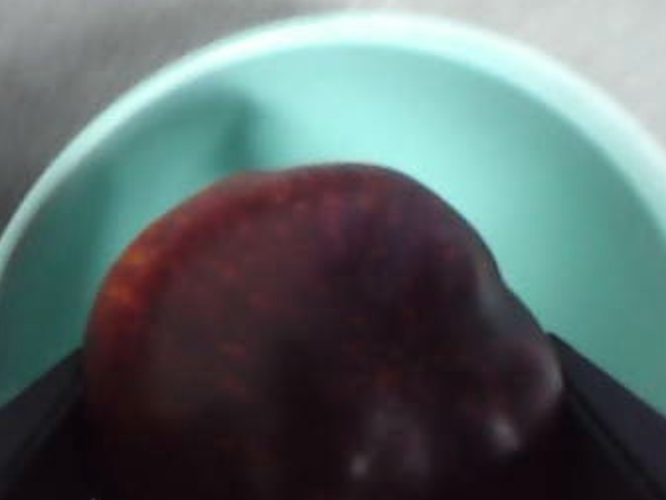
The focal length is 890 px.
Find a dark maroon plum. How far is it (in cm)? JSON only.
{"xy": [323, 388], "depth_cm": 9.5}
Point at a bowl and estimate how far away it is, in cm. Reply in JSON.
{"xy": [595, 230], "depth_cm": 15.9}
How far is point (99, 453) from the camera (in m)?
0.10
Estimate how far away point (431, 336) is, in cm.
9.9
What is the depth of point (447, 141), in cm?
16.5
